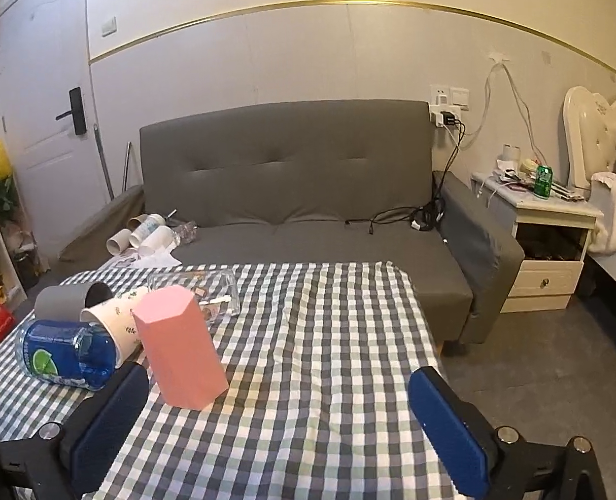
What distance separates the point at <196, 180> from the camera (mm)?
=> I'd estimate 1175 mm.
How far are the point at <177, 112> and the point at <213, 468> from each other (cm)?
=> I'd say 134.9 cm.
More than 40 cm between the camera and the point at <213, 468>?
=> no
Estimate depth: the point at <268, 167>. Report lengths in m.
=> Depth: 1.141 m.
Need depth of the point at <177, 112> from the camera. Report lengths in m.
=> 1.181 m from the camera.
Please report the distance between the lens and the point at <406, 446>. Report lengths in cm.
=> That's 19.8 cm.
